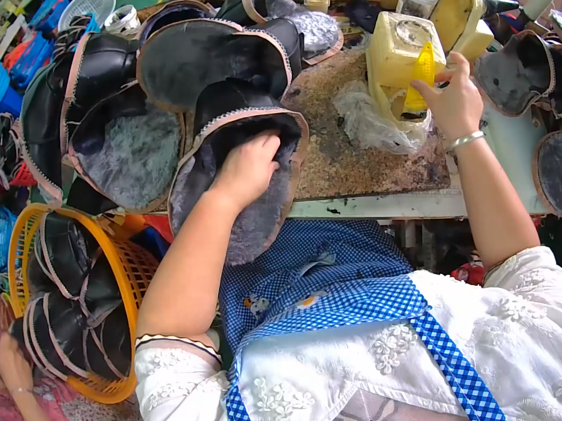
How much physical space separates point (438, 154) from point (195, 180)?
398 millimetres

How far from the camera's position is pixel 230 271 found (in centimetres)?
59.2

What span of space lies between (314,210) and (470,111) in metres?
0.29

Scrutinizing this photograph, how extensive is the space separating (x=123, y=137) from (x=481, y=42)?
2.557 feet

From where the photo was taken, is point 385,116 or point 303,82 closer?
point 385,116

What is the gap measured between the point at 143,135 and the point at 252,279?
368mm

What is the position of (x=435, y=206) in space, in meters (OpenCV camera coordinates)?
(0.274, -0.004, 0.412)

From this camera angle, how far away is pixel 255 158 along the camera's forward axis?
0.33m

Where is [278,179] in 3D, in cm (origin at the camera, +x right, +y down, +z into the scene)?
(-0.4, -4.7, 40.1)

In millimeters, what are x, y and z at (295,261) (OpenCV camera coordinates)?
(30, 110, 562)

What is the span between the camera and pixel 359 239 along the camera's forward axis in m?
0.53

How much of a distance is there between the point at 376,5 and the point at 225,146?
0.51 metres

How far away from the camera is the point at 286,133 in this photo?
406mm

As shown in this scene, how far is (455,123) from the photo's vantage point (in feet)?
0.89

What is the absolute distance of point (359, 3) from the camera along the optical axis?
0.47 m

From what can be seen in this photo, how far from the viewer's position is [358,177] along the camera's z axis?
0.40 meters

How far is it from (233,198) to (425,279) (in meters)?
0.24

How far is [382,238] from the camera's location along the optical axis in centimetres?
52.9

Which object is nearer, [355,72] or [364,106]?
[364,106]

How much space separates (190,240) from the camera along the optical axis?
0.29m
